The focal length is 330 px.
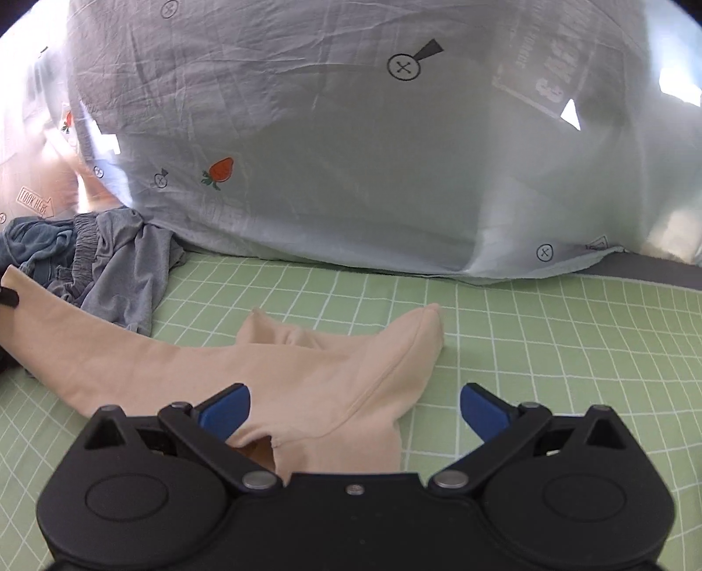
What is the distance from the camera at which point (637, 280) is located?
14.32 inches

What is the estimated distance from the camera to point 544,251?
40.7cm

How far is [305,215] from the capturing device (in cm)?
40.1

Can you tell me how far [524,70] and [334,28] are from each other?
0.170 metres

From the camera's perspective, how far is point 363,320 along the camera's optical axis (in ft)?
1.173

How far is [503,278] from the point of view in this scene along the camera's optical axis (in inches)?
15.38

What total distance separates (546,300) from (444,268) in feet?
0.469

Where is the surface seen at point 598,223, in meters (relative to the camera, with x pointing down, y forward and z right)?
(-0.110, 0.343, 0.324)

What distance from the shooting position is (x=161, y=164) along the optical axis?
15.10 inches

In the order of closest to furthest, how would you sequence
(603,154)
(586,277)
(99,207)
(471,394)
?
1. (471,394)
2. (603,154)
3. (586,277)
4. (99,207)

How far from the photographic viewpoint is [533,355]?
0.303 metres

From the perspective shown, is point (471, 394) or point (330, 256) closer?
point (471, 394)

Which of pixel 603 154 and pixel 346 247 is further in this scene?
pixel 346 247

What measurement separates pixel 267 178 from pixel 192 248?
0.225 meters

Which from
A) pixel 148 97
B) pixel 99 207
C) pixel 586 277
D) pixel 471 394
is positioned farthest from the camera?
pixel 99 207

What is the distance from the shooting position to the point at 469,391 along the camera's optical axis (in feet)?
0.385

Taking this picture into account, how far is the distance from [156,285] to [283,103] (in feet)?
0.991

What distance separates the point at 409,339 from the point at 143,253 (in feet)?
1.414

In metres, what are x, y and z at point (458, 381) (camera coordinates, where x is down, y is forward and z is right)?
(0.071, 0.285, 0.092)

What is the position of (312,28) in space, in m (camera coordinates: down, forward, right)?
(-0.252, 0.216, -0.042)

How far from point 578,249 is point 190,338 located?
1.732ft

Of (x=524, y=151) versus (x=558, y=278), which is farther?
(x=558, y=278)

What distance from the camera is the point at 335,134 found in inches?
11.68
